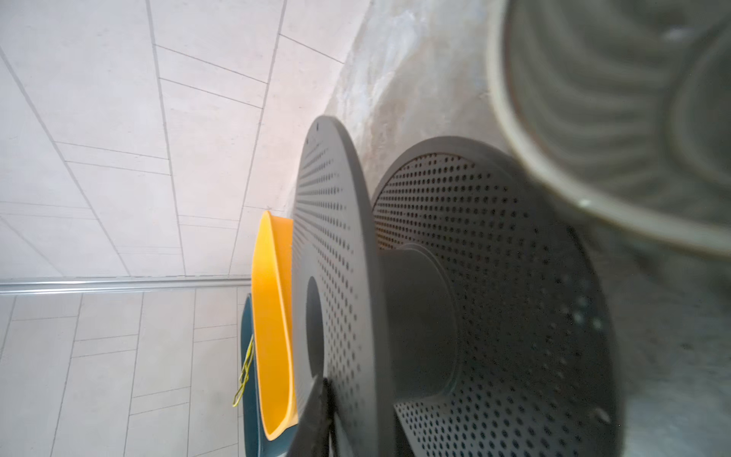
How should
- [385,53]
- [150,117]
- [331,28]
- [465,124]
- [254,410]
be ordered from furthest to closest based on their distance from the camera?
[254,410], [150,117], [331,28], [385,53], [465,124]

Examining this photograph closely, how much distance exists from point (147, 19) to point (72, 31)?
73mm

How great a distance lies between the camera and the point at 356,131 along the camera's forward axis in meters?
0.27

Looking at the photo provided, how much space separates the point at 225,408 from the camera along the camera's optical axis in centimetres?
74.1

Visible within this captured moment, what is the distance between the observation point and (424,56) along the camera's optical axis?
0.615 feet

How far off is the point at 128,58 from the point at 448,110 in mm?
355

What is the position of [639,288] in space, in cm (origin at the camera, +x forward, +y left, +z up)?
(9.0, -10.2, -1.4)

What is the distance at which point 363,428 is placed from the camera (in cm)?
5.7

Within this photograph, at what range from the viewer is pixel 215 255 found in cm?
72.7

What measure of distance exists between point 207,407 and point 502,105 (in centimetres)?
92.0

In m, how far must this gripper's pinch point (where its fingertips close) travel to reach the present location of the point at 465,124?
0.15

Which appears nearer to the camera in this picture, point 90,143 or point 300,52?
point 300,52

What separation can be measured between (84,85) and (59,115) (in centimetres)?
6.4

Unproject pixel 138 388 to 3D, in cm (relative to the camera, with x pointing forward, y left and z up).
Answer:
(67.9, 56.5, -35.2)

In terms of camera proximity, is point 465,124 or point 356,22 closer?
point 465,124

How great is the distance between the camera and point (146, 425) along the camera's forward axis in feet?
2.16

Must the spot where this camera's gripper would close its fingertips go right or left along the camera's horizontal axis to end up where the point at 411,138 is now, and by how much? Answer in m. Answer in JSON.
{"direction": "right", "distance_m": 0.046}

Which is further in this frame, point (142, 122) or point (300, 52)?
point (142, 122)

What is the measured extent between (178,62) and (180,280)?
66.3cm

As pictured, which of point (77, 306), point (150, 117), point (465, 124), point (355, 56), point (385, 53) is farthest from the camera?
point (77, 306)

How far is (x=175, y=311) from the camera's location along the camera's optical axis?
77.9 centimetres

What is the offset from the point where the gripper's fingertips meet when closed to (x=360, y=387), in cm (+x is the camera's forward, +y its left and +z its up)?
(-3.7, -0.3, 2.1)

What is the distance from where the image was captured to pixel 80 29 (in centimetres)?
26.0

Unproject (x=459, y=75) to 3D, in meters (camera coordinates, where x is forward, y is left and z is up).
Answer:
(0.160, -0.067, 0.100)

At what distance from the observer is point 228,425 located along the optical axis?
728mm

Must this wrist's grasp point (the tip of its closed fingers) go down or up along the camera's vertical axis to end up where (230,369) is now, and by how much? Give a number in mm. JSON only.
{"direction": "down", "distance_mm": 302}

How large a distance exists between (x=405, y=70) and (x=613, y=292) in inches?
7.58
